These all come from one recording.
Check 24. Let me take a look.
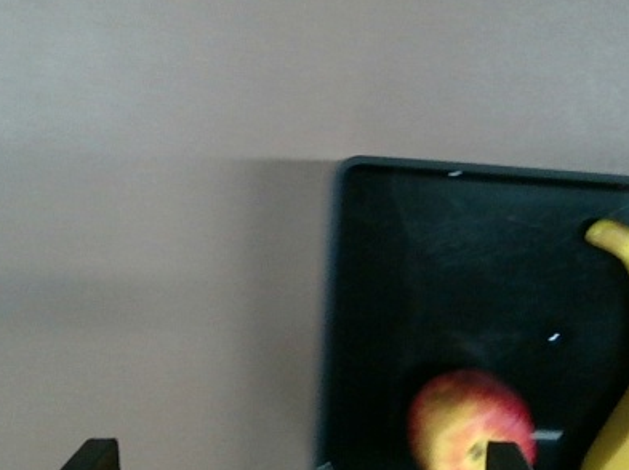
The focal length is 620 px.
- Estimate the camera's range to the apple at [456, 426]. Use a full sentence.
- The apple at [456, 426] lies at roughly 0.351 m from the camera.
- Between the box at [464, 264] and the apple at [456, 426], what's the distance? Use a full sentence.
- A string stretched from the box at [464, 264] to the apple at [456, 426] would measure 0.102 m.
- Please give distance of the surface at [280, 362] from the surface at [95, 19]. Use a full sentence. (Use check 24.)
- The real-world distance between the surface at [280, 362] and the surface at [95, 19] is approximately 0.240 m.
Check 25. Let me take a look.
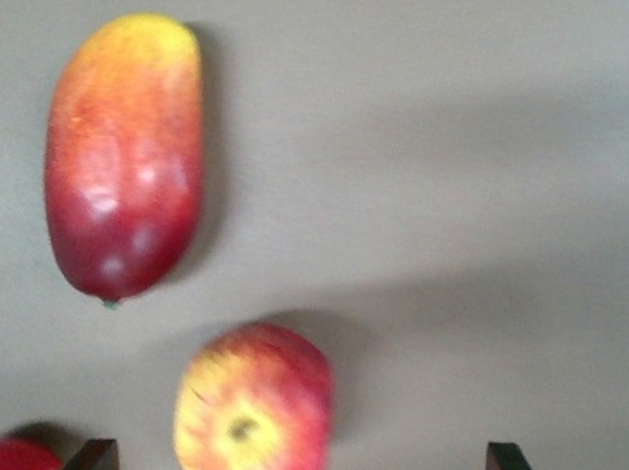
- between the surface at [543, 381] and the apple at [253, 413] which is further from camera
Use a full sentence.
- Of the surface at [543, 381] and the apple at [253, 413], the more distant from the viewpoint is the surface at [543, 381].
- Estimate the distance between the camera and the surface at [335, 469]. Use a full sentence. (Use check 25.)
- Measured from the camera, the surface at [335, 469] is 0.304 m away.
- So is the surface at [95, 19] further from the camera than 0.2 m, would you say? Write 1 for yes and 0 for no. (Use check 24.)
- 1
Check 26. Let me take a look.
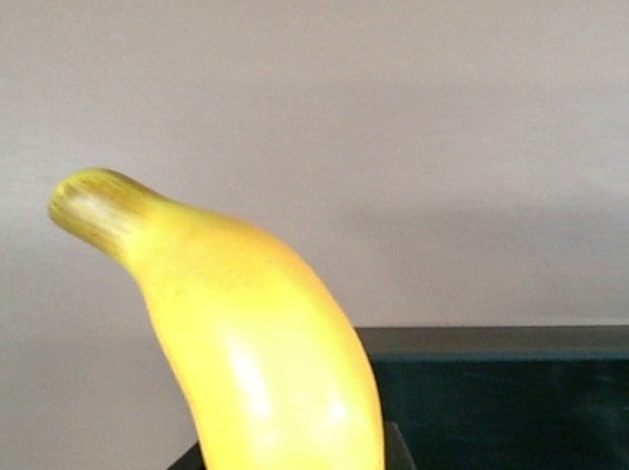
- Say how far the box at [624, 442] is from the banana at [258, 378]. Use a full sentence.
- The estimated distance from the banana at [258, 378] to the box at [624, 442] is 0.356 m.
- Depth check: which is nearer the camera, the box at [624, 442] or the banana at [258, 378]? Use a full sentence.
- Measured from the camera, the closer of the box at [624, 442] and the banana at [258, 378] is the banana.
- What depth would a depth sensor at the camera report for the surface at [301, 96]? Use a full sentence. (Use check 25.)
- The z-distance from the camera to the surface at [301, 96] is 0.288 m.
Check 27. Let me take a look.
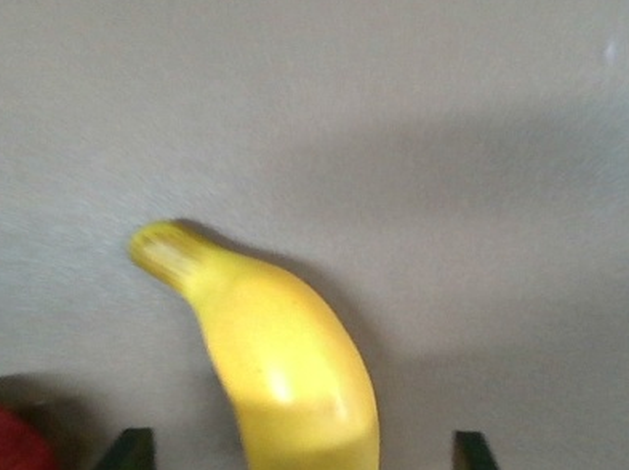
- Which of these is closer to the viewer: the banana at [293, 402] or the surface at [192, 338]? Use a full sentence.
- Between the banana at [293, 402] and the surface at [192, 338], the one more in the foreground is the banana at [293, 402].
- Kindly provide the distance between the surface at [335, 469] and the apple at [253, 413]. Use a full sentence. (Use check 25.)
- The real-world distance between the surface at [335, 469] and the apple at [253, 413] is approximately 0.086 m.
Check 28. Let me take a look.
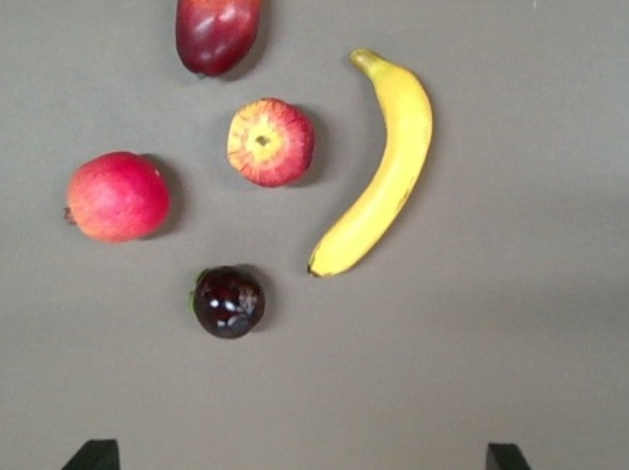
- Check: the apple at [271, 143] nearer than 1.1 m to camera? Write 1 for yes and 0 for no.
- 1
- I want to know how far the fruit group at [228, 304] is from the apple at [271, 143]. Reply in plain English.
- Straight-line distance, the fruit group at [228, 304] to the apple at [271, 143]: 0.135 m.
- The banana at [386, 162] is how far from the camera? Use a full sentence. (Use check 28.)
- Along the camera's viewing axis, the banana at [386, 162] is 0.491 m out.
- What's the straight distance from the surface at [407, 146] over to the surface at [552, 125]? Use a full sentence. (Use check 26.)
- A straight line from the surface at [407, 146] to the surface at [552, 125] would be 0.092 m long.
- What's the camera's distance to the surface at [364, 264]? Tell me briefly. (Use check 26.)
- The camera depth at the surface at [364, 264] is 0.383 m.
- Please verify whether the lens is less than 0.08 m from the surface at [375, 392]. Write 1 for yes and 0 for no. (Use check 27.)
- 0
